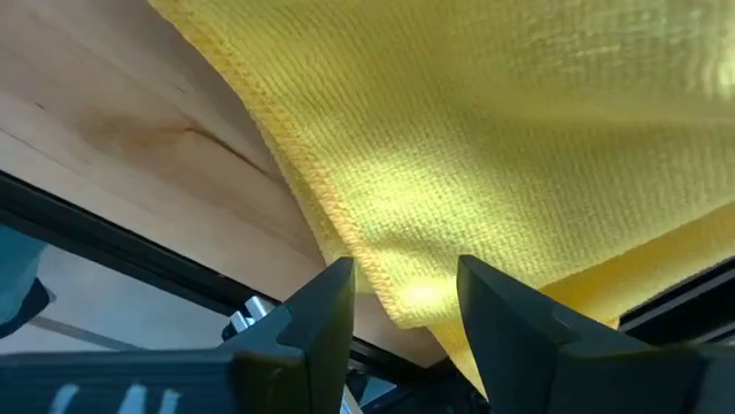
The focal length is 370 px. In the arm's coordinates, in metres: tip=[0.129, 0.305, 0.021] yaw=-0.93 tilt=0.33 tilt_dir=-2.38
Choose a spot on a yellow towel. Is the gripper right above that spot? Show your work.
Yellow towel: at (501, 130)
Going straight down, the gripper lands at: (403, 226)
Offset right in the image ~ 0.028 m
Offset up in the image ~ 0.031 m
Image right, in the arm's axes = (cos(yaw), sin(yaw)) = (cos(-0.93), sin(-0.93)) = (0.598, -0.802)
Image up, in the arm's axes = (-sin(yaw), cos(yaw)) = (0.802, 0.598)
Move = offset right * image right + offset up * image up = 0.028 * (0.598, -0.802) + 0.031 * (0.802, 0.598) = (0.042, -0.004) m
Goal = tip + move = (0.129, 0.305) + (0.042, -0.004) = (0.171, 0.301) m
Distance to move = sqrt(0.042**2 + (-0.004)**2) = 0.042 m
Lined up (within 0.02 m)? 0.042 >= 0.02, so no
